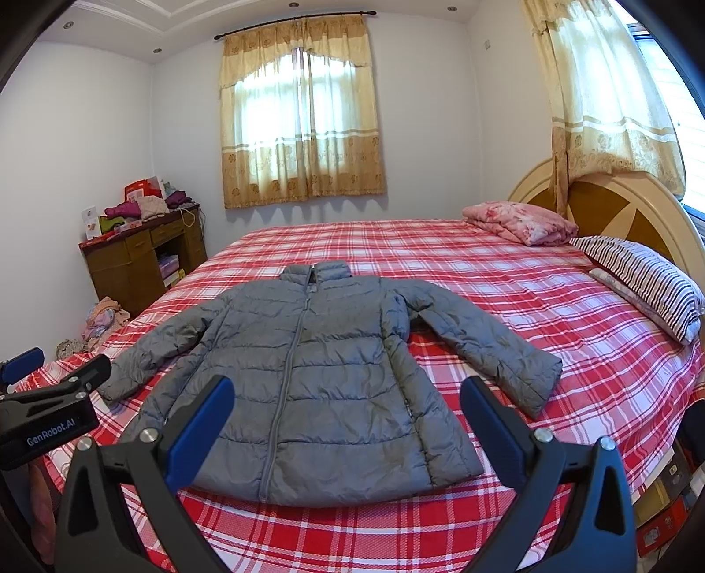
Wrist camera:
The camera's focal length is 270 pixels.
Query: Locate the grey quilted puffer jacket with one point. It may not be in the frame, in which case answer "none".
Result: [309, 379]
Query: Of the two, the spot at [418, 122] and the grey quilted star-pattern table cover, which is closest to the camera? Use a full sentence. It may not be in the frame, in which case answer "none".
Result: none
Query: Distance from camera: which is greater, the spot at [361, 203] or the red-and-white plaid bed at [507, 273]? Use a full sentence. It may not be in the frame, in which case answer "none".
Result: Of the spot at [361, 203] and the red-and-white plaid bed at [507, 273], the more remote from the camera is the spot at [361, 203].
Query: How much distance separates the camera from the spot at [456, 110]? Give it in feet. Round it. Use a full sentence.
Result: Seen from the camera, the spot at [456, 110] lies at a depth of 6 feet.
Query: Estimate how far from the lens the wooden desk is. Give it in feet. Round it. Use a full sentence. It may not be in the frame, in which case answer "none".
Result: The camera is separated from the wooden desk by 5 feet.
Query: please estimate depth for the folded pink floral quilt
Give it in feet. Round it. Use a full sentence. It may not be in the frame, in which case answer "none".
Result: From the viewpoint of this photo, the folded pink floral quilt is 3 feet away.
